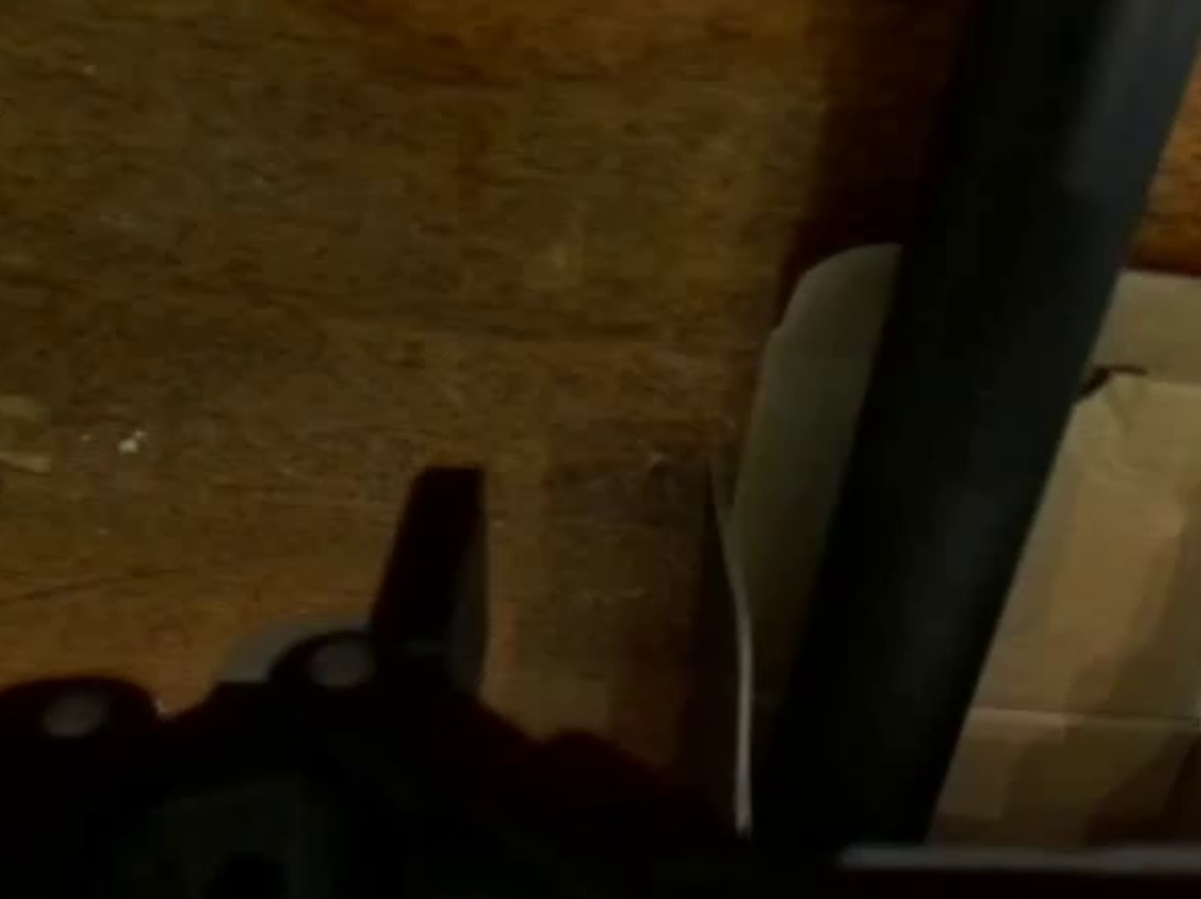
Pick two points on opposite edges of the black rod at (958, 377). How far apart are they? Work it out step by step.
Actual span ≈ 2.4 cm
Opposite edges: (875, 350), (1070, 414)
Span in pixels = √((1070 − 875)² + (414 − 350)²) = 205 px
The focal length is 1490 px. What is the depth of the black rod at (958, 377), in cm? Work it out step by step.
Distance from the camera = focal length × actual span ÷ span in pixels = 1490 × 2.4 ÷ 205 = 17.4 cm
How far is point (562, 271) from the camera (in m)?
0.202
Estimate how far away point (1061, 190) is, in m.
0.163
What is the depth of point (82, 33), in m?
0.182
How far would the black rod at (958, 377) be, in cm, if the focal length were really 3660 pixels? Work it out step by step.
Distance from the camera = focal length × actual span ÷ span in pixels = 3660 × 2.4 ÷ 205 = 42.8 cm
